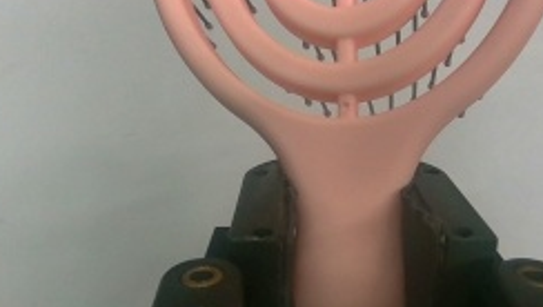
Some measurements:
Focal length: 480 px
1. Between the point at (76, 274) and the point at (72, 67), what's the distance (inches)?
I get 4 in.
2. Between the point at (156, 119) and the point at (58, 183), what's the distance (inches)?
I get 2 in.
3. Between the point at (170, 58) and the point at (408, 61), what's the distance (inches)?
I get 7 in.
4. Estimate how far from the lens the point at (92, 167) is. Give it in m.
It's about 0.22 m away.
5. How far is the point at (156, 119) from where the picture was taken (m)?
It's roughly 0.23 m from the lens.
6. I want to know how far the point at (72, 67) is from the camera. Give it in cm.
The point at (72, 67) sits about 24 cm away.
